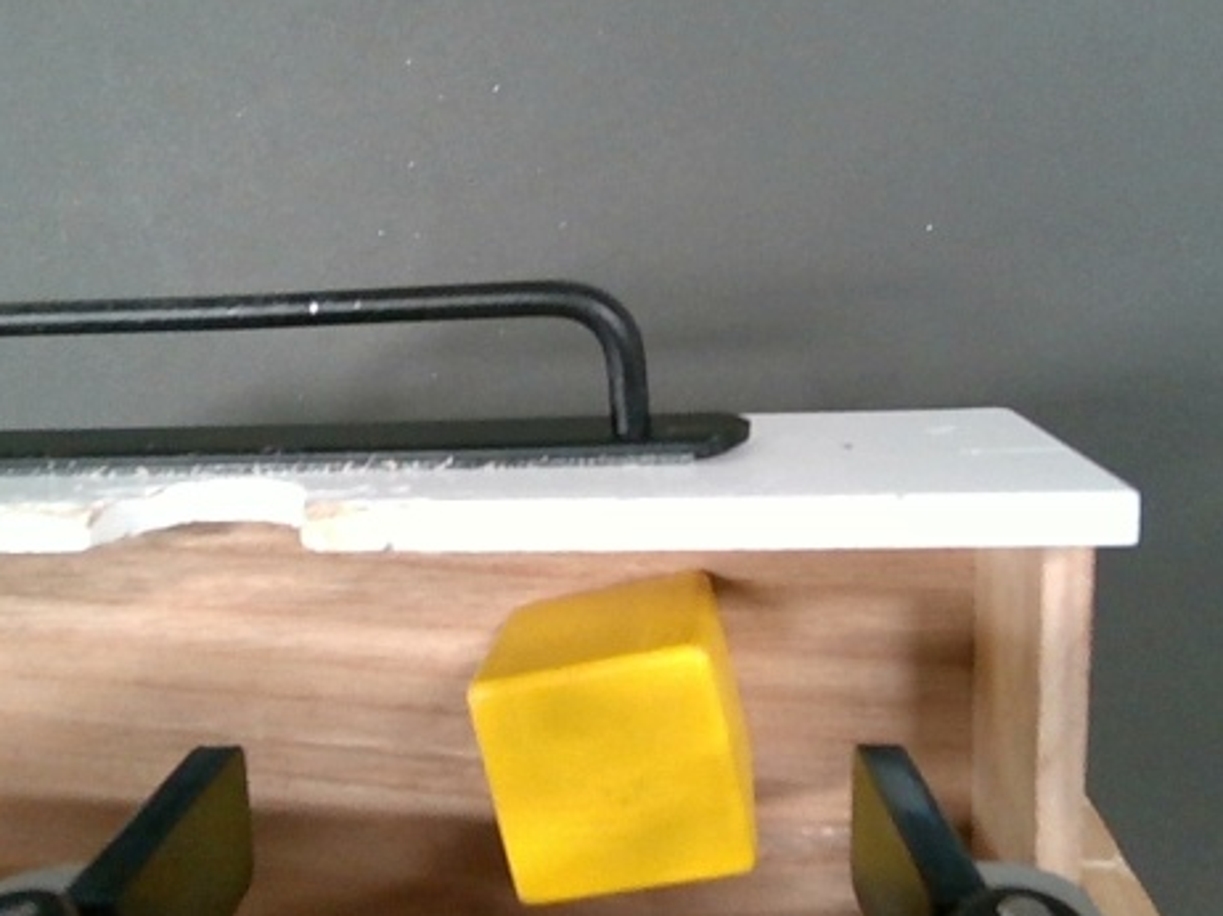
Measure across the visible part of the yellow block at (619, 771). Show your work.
Physical size ≈ 6.0 cm
Edges: (582, 596), (643, 886)
Size in the image = sqrt((643 - 582)^2 + (886 - 596)^2) = 296 px
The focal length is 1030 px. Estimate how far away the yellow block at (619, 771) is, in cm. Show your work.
Depth = focal length * physical size / size in the image = 1030 * 6.0 / 296 = 20.9 cm
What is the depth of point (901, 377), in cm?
34.7
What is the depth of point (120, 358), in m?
0.371
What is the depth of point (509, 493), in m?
0.179
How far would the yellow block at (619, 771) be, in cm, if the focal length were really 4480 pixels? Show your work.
Depth = focal length * physical size / size in the image = 4480 * 6.0 / 296 = 90.8 cm
